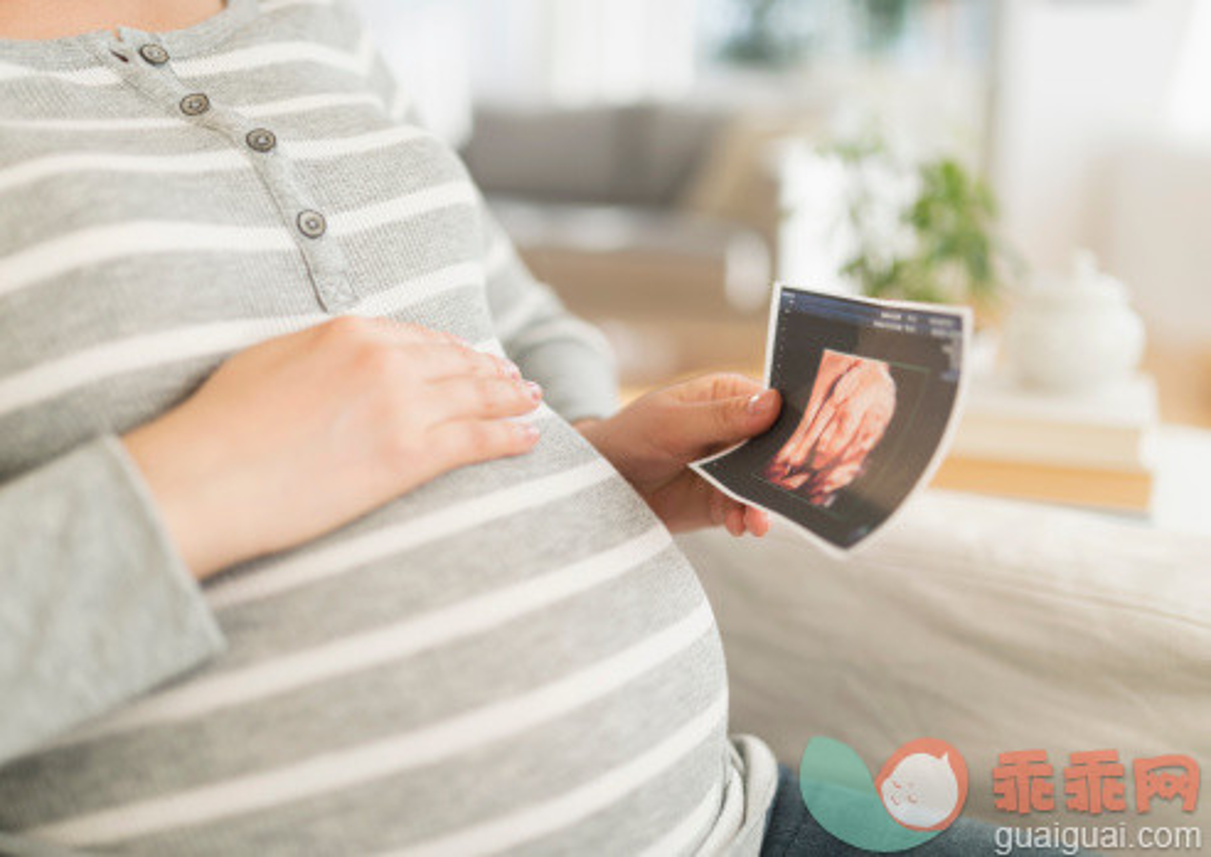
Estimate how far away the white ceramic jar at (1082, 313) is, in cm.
144.3
